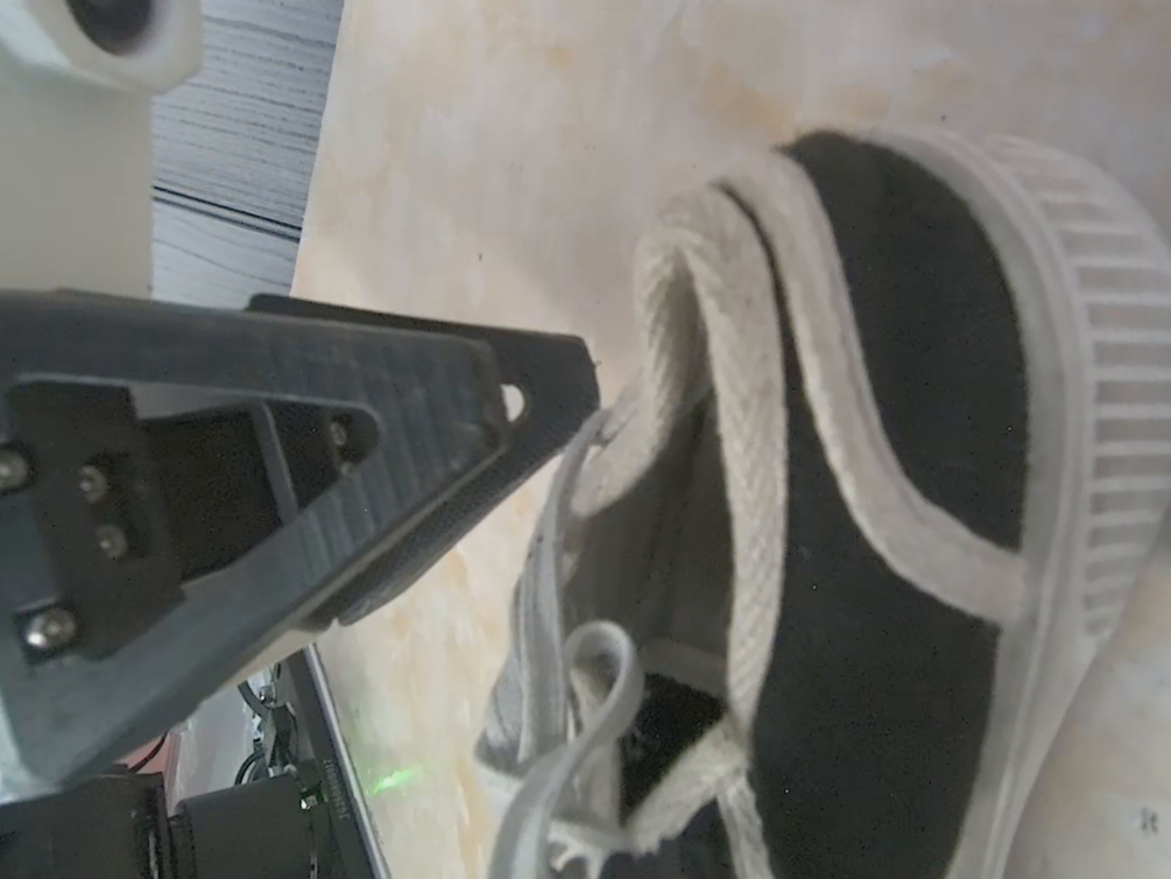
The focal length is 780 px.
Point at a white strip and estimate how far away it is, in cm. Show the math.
Pixel: (916, 532)
Edges: (732, 172), (980, 617)
Size in pixels = sqrt((980 - 732)^2 + (617 - 172)^2) = 509 px
Actual size: about 5.6 cm
Distance = focal length * actual size / size in pixels = 780 * 5.6 / 509 = 8.6 cm
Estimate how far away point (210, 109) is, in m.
0.468
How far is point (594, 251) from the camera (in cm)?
23.5
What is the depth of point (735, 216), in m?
0.082
